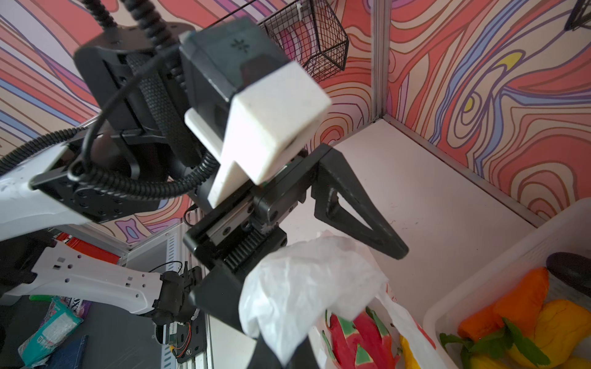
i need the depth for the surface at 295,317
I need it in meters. 0.072 m.
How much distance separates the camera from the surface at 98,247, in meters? 0.685 m.
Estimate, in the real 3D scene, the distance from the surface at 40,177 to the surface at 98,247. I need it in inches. 27.9 in.
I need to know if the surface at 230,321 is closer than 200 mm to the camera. Yes.
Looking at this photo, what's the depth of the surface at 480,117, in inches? 17.8 in.
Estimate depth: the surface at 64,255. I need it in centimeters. 31.3 cm.
